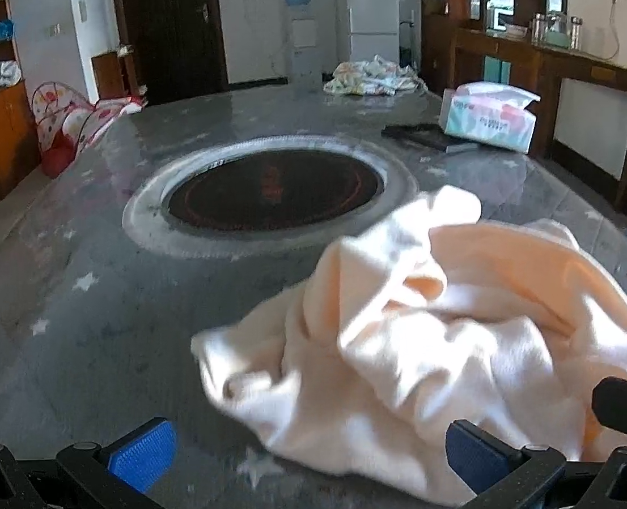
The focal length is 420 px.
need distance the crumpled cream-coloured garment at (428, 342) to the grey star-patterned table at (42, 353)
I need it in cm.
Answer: ~25.6cm.
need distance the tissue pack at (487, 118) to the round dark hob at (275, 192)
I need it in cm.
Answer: ~29.7cm.
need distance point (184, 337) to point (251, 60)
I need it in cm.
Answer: ~433.6cm.
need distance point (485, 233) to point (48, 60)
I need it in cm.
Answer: ~384.5cm.
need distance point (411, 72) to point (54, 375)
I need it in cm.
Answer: ~96.2cm.
